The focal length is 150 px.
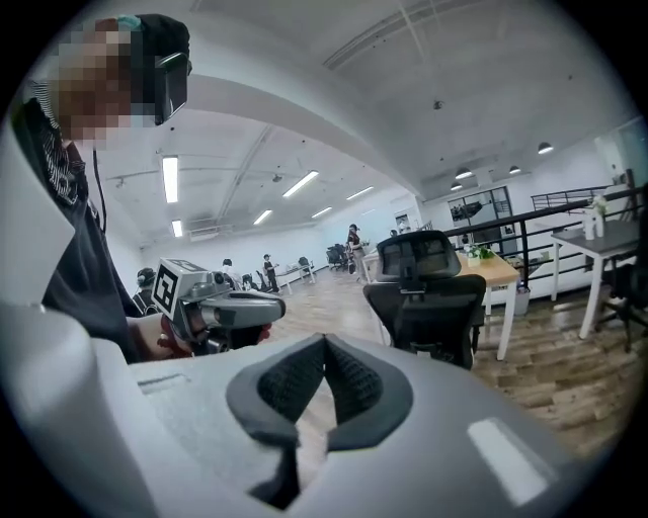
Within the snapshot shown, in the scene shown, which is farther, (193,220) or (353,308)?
(193,220)

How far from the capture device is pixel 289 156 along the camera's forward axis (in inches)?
131.67

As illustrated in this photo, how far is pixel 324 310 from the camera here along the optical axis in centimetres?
317.3

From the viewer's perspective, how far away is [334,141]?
127.5 cm

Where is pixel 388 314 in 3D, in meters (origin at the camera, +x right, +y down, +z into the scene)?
(0.310, 0.281, 0.693)

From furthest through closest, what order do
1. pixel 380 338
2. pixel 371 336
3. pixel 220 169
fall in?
pixel 220 169
pixel 371 336
pixel 380 338

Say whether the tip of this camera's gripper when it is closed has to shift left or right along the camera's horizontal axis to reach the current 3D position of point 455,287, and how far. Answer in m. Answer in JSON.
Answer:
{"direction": "right", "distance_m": 0.470}

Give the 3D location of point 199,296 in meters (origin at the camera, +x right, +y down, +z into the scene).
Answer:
(-0.162, 0.052, 0.162)

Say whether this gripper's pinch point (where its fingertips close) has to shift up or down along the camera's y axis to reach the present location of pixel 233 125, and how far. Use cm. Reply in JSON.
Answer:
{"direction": "up", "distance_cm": 215.9}

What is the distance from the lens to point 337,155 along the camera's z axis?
12.944 feet

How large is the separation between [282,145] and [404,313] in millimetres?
3753

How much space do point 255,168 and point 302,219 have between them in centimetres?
345.7

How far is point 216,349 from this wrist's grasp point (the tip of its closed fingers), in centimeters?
17.2

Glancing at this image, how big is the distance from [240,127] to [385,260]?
2.976 m

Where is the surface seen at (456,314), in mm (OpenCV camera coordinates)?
(524, 229, 479)

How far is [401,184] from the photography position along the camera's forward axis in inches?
130.32

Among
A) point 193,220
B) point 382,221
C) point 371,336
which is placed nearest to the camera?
point 371,336

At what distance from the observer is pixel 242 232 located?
550.5 cm

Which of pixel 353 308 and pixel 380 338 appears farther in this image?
pixel 353 308

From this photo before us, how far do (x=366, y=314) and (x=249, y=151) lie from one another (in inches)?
149.14

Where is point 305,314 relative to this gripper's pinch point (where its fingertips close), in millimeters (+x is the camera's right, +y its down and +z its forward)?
(-429, 1204, 3108)

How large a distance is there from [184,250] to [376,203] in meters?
7.648

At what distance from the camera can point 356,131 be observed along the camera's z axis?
1400 millimetres

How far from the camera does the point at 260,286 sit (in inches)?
213.33

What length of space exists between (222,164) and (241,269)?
12.474ft

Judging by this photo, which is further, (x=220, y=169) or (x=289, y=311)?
(x=289, y=311)

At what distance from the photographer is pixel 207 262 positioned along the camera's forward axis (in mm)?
4678
